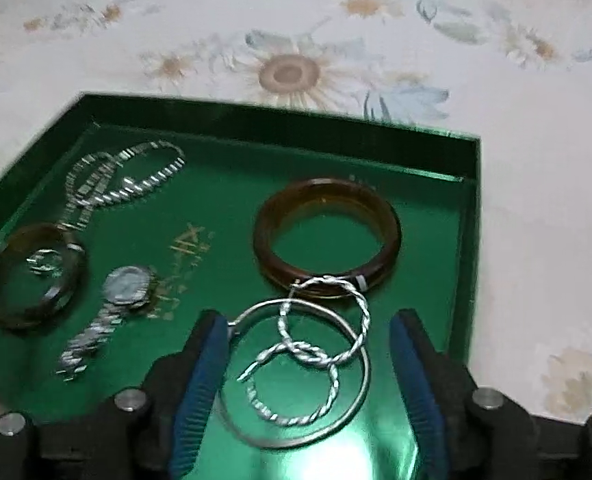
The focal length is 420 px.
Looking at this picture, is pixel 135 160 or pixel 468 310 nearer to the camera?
pixel 468 310

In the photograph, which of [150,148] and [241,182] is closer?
[241,182]

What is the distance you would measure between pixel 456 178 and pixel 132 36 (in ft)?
1.33

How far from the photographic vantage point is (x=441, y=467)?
69mm

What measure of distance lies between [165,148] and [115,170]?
0.130 feet

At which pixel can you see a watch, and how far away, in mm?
(113,308), 202 mm

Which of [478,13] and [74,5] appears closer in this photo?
[478,13]

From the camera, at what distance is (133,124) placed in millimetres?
302

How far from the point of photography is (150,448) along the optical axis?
71 mm

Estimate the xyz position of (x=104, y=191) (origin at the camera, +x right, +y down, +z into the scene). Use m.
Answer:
(-0.130, -0.031, 0.263)

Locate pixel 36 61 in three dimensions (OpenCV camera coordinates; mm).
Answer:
(-340, -224, 433)

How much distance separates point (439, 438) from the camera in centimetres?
7.3

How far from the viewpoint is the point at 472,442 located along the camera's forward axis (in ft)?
0.23

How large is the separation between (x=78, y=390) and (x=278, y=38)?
1.180ft

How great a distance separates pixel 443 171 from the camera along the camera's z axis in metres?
0.24

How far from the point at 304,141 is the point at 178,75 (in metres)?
0.17

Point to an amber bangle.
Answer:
(326, 236)

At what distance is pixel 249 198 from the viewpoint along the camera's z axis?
250 millimetres

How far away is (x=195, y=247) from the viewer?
23.0 cm
